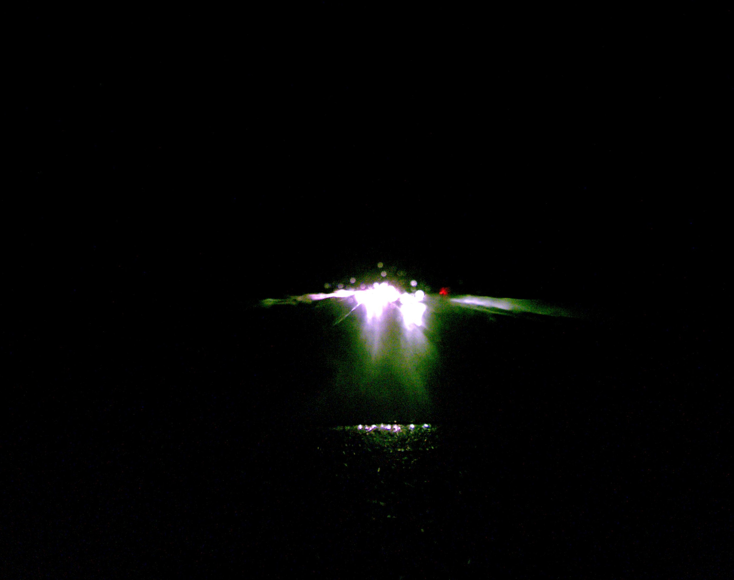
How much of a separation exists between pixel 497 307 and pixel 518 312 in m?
2.10

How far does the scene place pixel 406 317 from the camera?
48.0ft

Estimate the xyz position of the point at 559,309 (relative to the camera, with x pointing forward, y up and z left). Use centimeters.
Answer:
(993, -65, -738)

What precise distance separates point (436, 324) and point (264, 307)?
15014 mm

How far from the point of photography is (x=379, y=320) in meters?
13.8

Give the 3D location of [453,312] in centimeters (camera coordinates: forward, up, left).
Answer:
(1698, -127, -559)

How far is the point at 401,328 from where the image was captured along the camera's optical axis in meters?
10.9

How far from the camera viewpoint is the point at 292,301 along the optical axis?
28541mm

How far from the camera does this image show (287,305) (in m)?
27.3

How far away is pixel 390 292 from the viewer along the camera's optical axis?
75481mm

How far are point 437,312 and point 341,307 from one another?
10226mm

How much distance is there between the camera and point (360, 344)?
7923 mm

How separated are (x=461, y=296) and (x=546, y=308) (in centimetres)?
1084

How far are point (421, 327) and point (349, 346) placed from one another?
4.17 meters

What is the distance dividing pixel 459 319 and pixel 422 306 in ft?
31.3

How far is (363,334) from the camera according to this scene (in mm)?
9738

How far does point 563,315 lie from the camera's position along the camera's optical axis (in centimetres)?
969

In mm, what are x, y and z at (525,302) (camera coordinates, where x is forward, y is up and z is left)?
(12299, -472, -7502)
